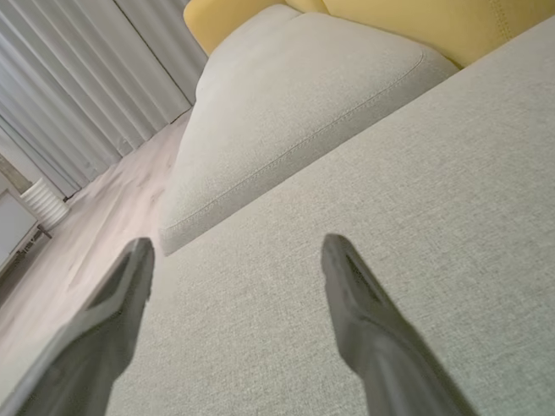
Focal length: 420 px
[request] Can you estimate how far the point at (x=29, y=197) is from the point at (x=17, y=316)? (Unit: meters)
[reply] 1.482 meters
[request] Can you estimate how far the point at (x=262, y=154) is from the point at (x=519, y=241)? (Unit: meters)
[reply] 0.482 meters
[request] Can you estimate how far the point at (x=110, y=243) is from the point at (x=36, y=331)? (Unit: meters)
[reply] 0.539 meters
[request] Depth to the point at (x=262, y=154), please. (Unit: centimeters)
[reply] 67.8 centimeters
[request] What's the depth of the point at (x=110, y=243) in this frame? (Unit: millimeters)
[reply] 2056 millimeters
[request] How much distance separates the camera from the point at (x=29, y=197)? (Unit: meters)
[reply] 3.200 meters
